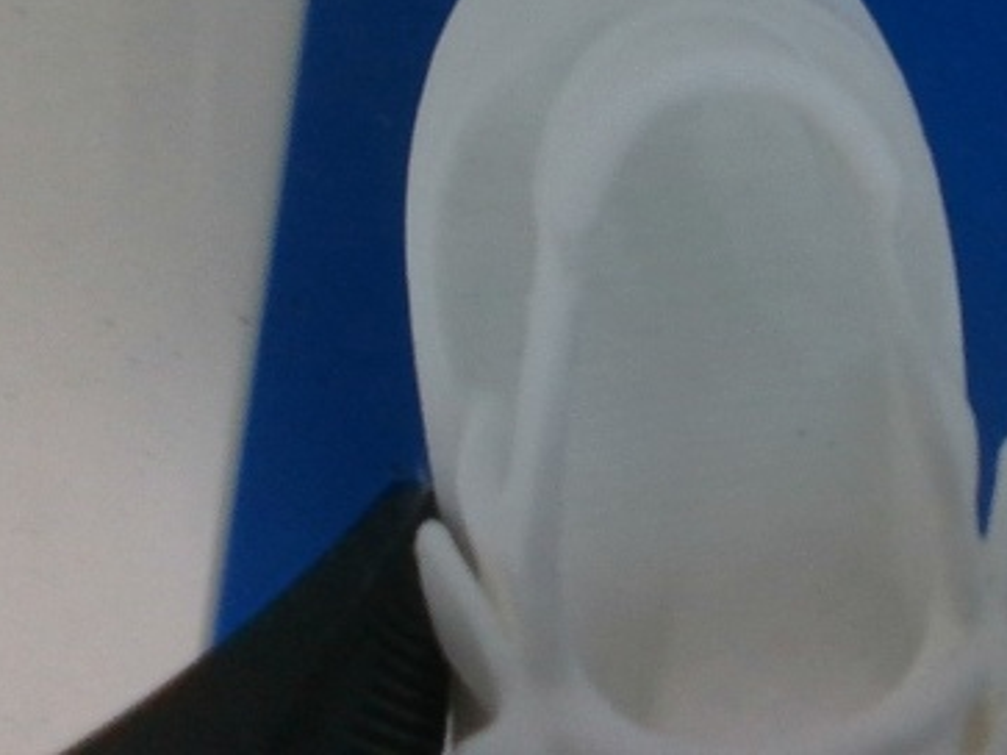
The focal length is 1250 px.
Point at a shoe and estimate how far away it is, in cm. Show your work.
Location: (722, 584)
Edges: (422, 403), (956, 291)
Size in pixels = √((956 - 422)² + (403 - 291)²) = 546 px
Actual size ≈ 5.9 cm
Depth = focal length · actual size / size in pixels = 1250 · 5.9 / 546 = 13.5 cm
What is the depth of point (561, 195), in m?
0.129
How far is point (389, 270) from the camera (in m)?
0.142
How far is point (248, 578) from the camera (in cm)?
14.9
